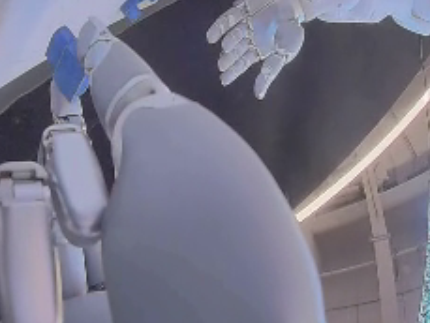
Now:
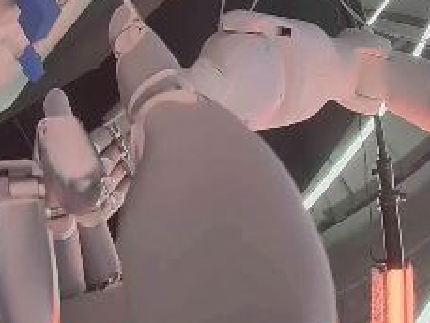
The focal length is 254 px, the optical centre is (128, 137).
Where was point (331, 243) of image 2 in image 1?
[391, 203]
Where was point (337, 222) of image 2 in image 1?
[398, 184]
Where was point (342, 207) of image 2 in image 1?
[405, 169]
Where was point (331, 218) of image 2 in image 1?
[393, 179]
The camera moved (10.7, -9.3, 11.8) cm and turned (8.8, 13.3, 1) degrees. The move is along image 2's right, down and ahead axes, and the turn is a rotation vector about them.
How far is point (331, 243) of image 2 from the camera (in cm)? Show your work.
In image 1: (391, 203)
Lens distortion: too large to triangulate
Depth by eye ≈ 219.8 cm
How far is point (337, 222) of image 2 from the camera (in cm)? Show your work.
In image 1: (398, 184)
Lens distortion: too large to triangulate
Depth by eye ≈ 231.6 cm
